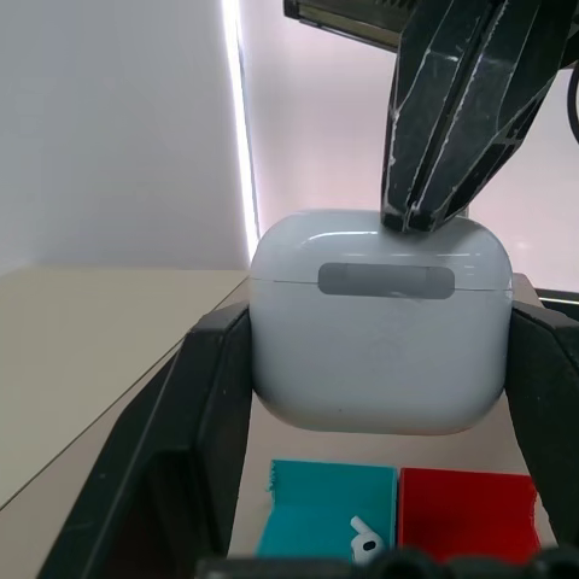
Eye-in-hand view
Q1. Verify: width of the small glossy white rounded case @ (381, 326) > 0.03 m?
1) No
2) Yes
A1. 2) Yes

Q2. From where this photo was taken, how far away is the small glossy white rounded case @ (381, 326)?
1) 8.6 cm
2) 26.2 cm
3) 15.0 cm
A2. 1) 8.6 cm

